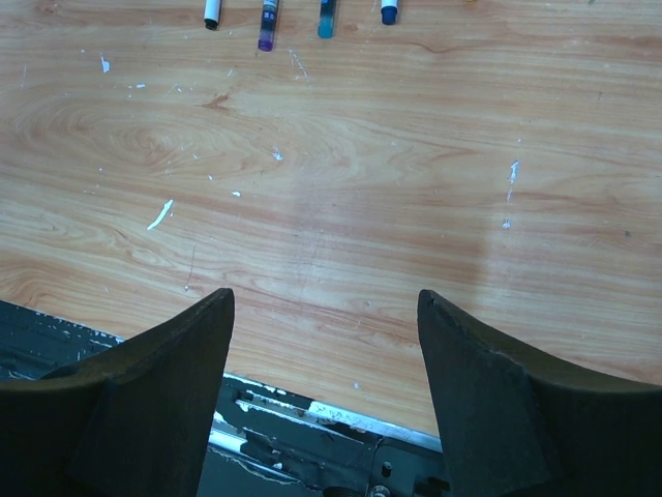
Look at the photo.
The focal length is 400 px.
**Question:** Should the white pen at (212,16) be moved right or left so that it lands in the horizontal middle of the photo?
**Answer:** Right.

**Question:** In the frame, is the small black cap at (391,15) right or left of the jaws?
**Answer:** Right.

